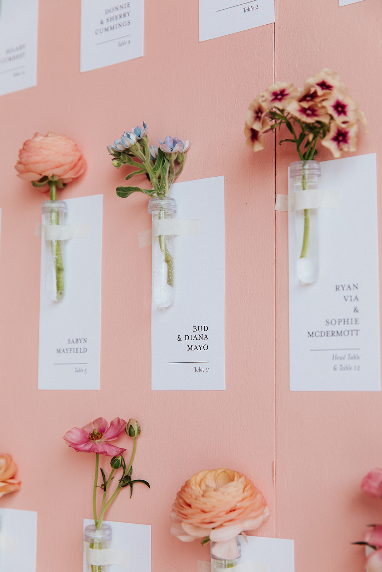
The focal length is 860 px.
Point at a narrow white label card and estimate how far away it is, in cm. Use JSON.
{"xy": [194, 297], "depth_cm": 70.1}
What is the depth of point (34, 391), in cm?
75.7
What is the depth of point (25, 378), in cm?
76.3
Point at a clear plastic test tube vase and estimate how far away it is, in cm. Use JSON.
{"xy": [306, 221], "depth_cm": 65.5}
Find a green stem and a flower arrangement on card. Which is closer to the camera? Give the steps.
Green stem: at (57, 247), depth ≈ 75.4 cm
Flower arrangement on card: at (306, 131), depth ≈ 65.1 cm
Depths: 65.1 < 75.4
Closer: flower arrangement on card
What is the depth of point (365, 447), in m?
0.63
